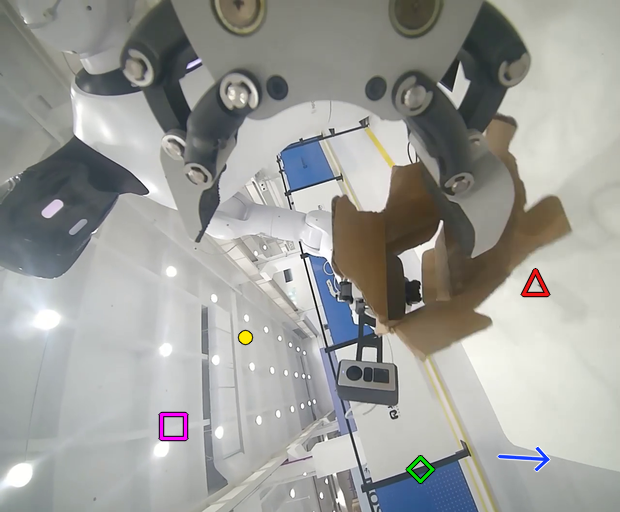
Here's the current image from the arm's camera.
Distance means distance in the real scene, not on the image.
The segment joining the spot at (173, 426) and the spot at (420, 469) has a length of 392 centimeters.
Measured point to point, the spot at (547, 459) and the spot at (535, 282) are 167 centimeters apart.
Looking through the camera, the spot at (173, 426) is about 371 centimeters away.
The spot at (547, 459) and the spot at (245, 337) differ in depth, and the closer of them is the spot at (547, 459).
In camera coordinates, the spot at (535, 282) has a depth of 34 centimeters.
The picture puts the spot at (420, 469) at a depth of 218 centimeters.
